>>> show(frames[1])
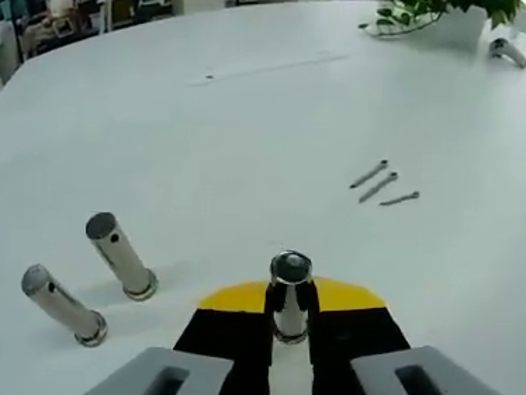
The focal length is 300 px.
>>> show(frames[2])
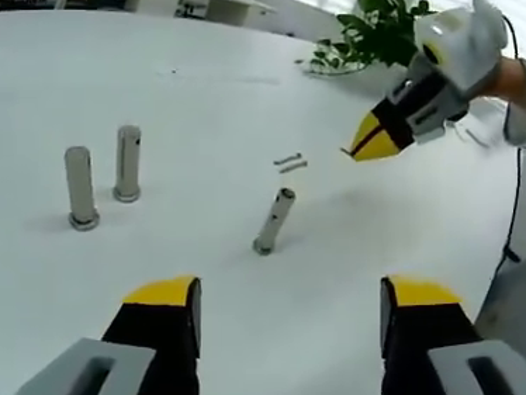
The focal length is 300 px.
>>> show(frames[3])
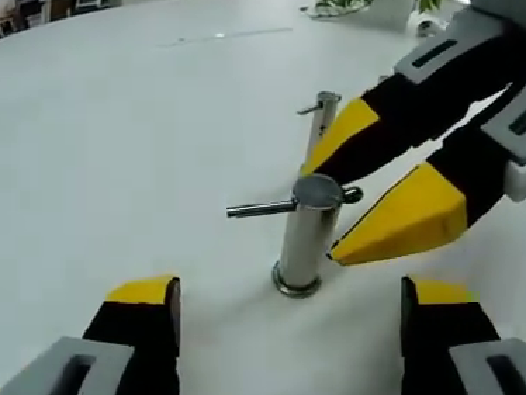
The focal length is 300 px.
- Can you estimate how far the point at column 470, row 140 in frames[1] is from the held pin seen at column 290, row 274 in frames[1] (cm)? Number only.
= 31.8
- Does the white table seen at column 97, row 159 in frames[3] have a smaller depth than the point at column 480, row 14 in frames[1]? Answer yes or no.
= Yes
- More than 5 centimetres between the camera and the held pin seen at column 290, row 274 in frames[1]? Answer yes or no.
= Yes
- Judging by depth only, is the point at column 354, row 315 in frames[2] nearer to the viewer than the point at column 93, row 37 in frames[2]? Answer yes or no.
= Yes
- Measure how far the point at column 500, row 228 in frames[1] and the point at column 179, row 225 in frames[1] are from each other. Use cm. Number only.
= 27.1
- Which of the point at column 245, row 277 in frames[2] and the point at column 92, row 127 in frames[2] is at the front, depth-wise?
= point at column 245, row 277 in frames[2]
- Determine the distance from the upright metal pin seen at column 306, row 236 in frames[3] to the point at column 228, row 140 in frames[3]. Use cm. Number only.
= 14.6
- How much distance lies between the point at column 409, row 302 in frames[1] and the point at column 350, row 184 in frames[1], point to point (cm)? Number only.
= 11.7
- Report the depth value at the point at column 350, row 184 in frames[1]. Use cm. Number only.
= 25.1
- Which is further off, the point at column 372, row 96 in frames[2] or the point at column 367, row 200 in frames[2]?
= point at column 372, row 96 in frames[2]
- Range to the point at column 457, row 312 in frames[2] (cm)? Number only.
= 7.4
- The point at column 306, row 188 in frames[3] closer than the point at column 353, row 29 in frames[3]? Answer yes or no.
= Yes
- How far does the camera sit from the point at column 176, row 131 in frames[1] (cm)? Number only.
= 31.9
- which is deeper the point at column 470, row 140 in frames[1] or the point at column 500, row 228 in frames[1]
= point at column 470, row 140 in frames[1]
